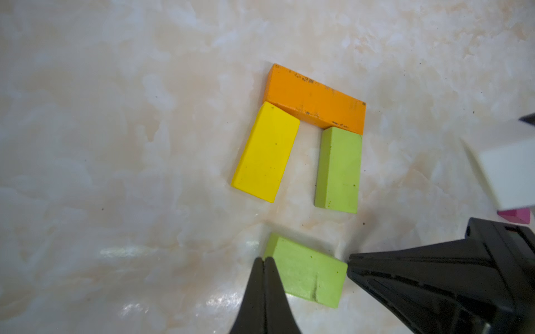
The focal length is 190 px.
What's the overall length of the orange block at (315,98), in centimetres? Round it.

9 cm

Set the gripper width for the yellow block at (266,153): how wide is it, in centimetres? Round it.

3 cm

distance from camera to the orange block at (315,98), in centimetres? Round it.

14 cm

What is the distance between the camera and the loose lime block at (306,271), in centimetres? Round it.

13 cm

